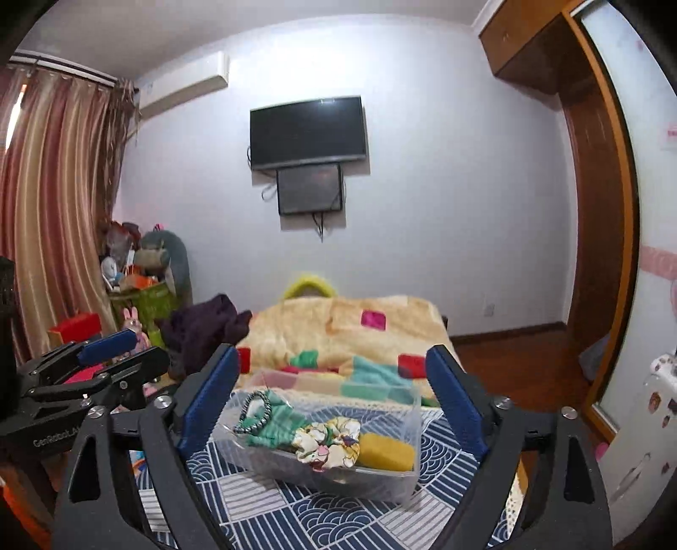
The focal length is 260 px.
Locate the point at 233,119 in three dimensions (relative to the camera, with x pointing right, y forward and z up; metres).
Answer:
(-0.668, 1.469, 1.120)

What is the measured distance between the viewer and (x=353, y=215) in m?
1.57

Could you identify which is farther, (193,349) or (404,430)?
(193,349)

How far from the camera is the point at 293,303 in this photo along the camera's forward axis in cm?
97.1

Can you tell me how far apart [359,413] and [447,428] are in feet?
0.47

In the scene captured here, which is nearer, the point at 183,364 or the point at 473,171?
the point at 183,364

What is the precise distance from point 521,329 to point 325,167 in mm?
1870

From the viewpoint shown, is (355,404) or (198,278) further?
(198,278)

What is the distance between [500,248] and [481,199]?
365mm

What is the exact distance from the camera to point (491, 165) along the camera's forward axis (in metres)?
1.39

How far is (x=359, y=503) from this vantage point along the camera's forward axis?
0.718ft

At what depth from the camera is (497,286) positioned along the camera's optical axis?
1584 mm

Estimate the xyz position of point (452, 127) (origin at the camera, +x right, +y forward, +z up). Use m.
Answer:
(0.800, 1.362, 1.005)

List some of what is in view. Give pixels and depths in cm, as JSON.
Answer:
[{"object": "floral scrunchie", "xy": [330, 442], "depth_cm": 23.5}]

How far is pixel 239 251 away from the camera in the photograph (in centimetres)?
168.4

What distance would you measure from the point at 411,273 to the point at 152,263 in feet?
5.83

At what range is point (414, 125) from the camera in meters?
1.39

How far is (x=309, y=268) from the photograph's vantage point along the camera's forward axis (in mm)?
1671
